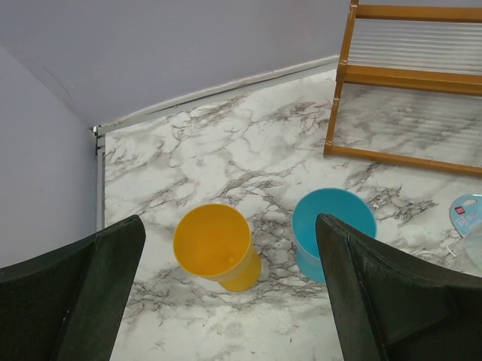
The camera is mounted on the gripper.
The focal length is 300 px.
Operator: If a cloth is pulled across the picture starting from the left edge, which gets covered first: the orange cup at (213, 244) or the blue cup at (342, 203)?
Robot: the orange cup
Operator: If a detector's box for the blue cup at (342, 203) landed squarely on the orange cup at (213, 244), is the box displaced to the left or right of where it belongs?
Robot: left
